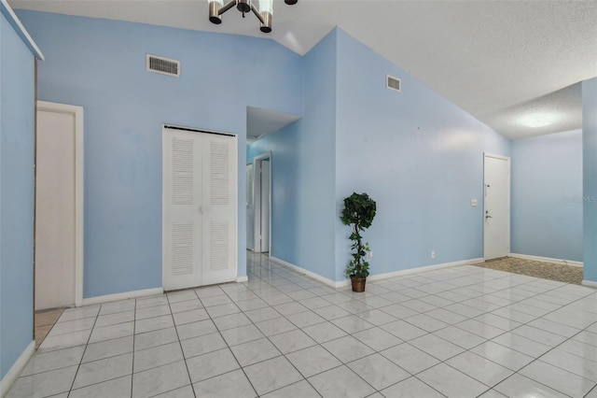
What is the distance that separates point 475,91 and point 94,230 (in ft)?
20.2

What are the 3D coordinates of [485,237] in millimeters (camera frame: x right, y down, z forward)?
(3993, 826, 5875)

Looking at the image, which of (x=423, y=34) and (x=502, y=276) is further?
(x=502, y=276)

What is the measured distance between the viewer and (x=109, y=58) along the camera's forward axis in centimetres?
335

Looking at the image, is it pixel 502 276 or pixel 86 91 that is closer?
pixel 86 91

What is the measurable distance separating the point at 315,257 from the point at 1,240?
11.3 ft

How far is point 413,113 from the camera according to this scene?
4.74 meters

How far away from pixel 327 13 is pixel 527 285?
16.0 ft

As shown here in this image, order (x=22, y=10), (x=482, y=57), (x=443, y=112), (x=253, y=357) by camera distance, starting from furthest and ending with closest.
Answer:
(x=443, y=112), (x=482, y=57), (x=22, y=10), (x=253, y=357)

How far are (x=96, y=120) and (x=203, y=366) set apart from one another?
3028 millimetres

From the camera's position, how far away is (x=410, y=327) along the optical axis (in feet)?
8.82

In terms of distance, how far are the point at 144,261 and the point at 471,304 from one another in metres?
4.12

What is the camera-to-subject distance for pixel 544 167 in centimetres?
603

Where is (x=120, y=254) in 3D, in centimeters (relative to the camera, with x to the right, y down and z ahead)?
(-219, 68, 339)

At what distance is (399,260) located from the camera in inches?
179

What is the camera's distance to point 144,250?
3.52 meters

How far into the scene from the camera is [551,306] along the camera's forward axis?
3.29 meters

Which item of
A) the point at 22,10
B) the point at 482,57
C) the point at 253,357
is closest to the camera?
the point at 253,357

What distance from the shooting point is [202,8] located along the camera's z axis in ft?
11.2

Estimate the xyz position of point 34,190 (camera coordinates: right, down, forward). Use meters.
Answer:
(-2.16, -0.07, 2.25)

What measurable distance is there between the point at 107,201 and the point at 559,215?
8.21 meters

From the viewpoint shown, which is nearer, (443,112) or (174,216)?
(174,216)

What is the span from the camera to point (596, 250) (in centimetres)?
402
